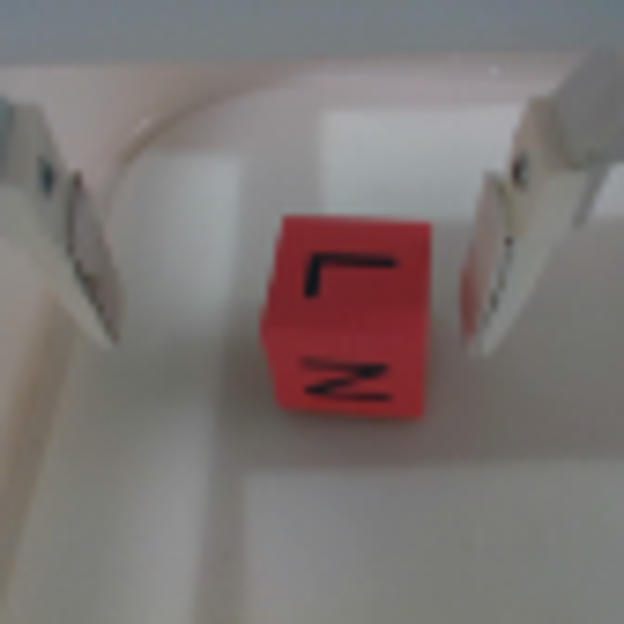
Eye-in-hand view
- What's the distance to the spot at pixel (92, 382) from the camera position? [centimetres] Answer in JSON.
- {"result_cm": 19.9}
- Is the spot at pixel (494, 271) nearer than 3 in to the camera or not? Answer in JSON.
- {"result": false}
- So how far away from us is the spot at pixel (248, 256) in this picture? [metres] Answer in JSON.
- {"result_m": 0.221}
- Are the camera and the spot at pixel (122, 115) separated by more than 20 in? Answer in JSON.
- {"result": false}
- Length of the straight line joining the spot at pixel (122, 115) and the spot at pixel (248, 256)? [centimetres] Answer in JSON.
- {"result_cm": 7.3}
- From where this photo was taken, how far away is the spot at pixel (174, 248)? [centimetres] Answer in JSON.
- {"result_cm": 22.4}
